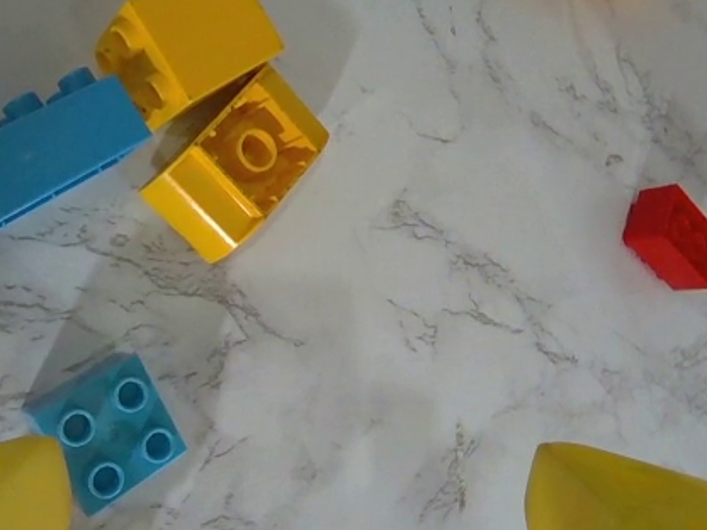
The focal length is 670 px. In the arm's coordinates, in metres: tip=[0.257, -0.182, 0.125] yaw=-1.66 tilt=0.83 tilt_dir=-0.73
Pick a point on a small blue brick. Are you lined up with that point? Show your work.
Small blue brick: pixel (107, 434)
Where the gripper would land, going straight down: (102, 413)
Error right in the image: about 0.003 m
Error up in the image: about -0.006 m
Image right, in the arm's axes = (cos(yaw), sin(yaw)) = (cos(-1.66), sin(-1.66)) = (-0.089, -0.996)
Image up, in the arm's axes = (-sin(yaw), cos(yaw)) = (0.996, -0.089)
Move = error right * image right + error up * image up = 0.003 * (-0.089, -0.996) + (-0.006) * (0.996, -0.089) = (-0.006, -0.002) m
New position = tip + move = (0.257, -0.182) + (-0.006, -0.002) = (0.251, -0.184) m
Distance to move = sqrt((-0.006)^2 + (-0.002)^2) = 0.006 m
Lined up (within 0.02 m)? 0.006 < 0.02, so yes
